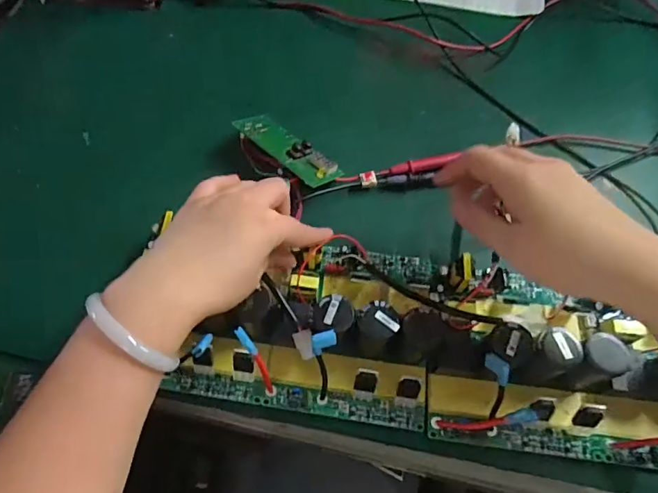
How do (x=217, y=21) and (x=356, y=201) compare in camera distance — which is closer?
(x=356, y=201)

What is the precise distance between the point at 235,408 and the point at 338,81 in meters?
0.37

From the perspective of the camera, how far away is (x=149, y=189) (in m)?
0.57

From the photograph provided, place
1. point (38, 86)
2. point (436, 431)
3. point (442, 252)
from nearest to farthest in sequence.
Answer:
point (436, 431)
point (442, 252)
point (38, 86)

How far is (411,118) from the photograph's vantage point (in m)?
0.51

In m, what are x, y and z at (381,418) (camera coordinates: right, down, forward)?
(0.038, 0.128, 0.359)

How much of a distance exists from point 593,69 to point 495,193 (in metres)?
0.34

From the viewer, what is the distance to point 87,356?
24.6 centimetres

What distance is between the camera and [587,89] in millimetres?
556

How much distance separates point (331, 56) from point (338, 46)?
13mm

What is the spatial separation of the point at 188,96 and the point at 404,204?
0.30m

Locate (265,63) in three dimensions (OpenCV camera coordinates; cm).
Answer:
(-7.6, -21.7, 56.0)

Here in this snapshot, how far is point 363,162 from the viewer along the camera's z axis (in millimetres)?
521

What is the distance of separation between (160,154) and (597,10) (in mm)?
519

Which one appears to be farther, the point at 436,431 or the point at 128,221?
the point at 128,221

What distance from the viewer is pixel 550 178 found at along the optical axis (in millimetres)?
293

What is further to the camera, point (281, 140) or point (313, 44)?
point (313, 44)

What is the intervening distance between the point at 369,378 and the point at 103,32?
491 millimetres

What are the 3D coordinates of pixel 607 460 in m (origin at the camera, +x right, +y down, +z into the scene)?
(0.196, 0.152, 0.355)

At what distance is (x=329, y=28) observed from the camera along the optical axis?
54.1cm

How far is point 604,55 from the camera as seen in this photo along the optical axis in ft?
1.76

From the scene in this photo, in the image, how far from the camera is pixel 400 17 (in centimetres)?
51.9

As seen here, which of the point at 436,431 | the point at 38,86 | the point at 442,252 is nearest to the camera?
the point at 436,431
